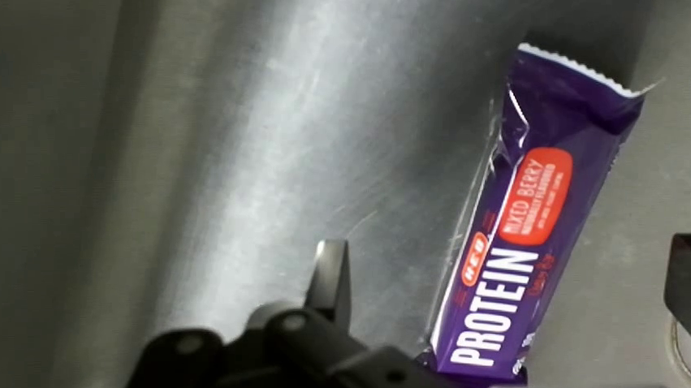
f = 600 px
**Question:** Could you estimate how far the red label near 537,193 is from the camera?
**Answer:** It's roughly 7.6 inches from the lens.

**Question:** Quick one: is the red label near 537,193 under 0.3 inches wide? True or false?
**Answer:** False

